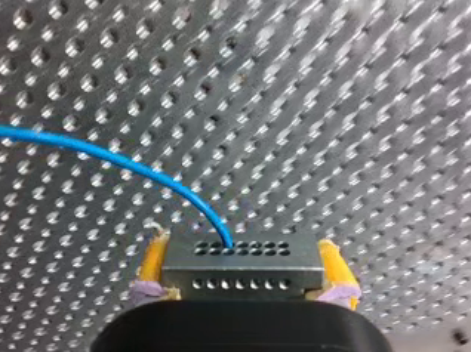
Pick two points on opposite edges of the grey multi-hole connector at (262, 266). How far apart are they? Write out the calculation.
Actual size ≈ 4.1 cm
Edge pixels: (163, 266), (322, 266)
Size in the image = 322 - 163 = 159 px
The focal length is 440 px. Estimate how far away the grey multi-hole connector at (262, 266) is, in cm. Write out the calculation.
Distance = focal length * actual size / size in the image = 440 * 4.1 / 159 = 11.3 cm
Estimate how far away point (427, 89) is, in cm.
25.4
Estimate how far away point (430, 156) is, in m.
0.28
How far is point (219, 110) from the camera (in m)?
0.26
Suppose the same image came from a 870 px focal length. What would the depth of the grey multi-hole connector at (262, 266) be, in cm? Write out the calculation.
Distance = focal length * actual size / size in the image = 870 * 4.1 / 159 = 22.4 cm
